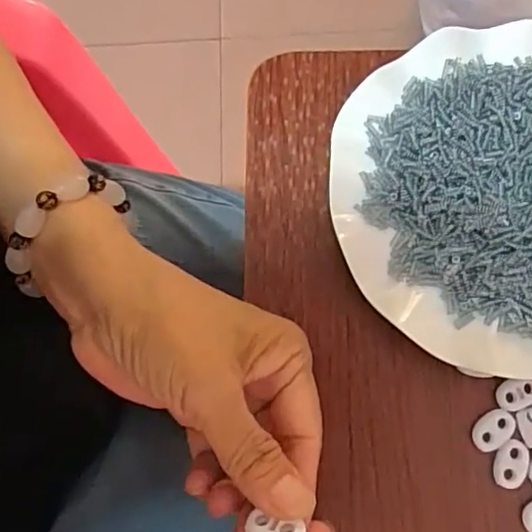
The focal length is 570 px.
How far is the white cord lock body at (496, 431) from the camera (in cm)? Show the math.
Edge pixels: (475, 446), (511, 414)
Physical size ≈ 2.4 cm
Apparent size = √((511 - 475)² + (446 - 414)²) = 48 px
Distance = focal length · physical size / apparent size = 570 · 2.4 / 48 = 28.5 cm
